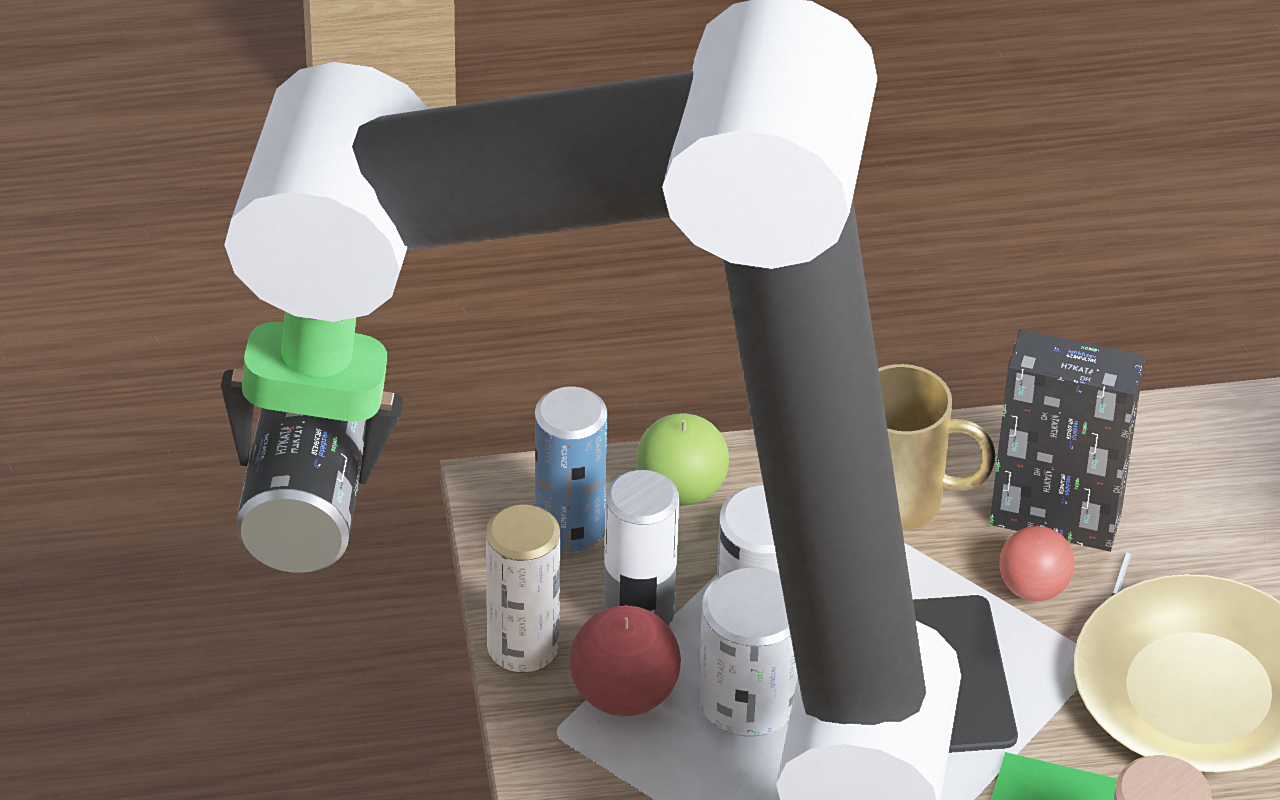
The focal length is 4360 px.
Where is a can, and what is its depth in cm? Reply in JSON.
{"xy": [572, 464], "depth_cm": 321.1}
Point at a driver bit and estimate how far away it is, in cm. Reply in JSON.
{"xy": [1121, 574], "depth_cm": 327.7}
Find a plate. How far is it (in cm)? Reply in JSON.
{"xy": [1186, 671], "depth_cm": 321.4}
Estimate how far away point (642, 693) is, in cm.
313.5
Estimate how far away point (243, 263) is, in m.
2.676
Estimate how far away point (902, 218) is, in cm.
442.3
